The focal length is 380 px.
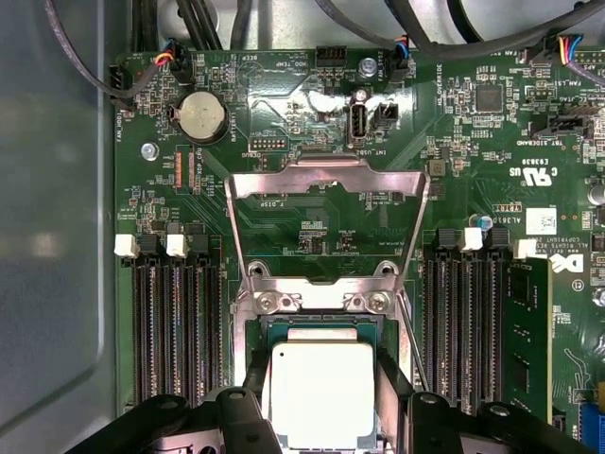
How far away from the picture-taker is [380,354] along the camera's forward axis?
151mm

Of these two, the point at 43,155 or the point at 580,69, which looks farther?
the point at 580,69

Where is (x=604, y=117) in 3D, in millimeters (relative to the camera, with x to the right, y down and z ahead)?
(130, -50, 158)

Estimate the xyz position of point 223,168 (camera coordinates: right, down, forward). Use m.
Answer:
(-0.033, -0.028, 0.162)

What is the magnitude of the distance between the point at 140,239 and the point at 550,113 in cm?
17.8

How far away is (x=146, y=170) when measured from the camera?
6.39 inches

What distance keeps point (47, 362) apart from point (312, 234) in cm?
10.6

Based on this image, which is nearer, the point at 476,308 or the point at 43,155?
the point at 43,155

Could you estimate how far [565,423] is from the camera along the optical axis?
15.9 centimetres

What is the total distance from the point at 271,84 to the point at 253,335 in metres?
0.108

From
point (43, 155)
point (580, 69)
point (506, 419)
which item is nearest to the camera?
point (506, 419)

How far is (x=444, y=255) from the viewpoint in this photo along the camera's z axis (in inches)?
5.78

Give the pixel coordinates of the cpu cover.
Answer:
(326,179)

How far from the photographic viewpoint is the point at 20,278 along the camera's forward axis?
11.2cm

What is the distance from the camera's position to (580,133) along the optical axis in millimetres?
158

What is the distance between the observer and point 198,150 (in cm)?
16.2

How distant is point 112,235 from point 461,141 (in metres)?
0.156

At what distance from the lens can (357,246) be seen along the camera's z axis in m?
0.160
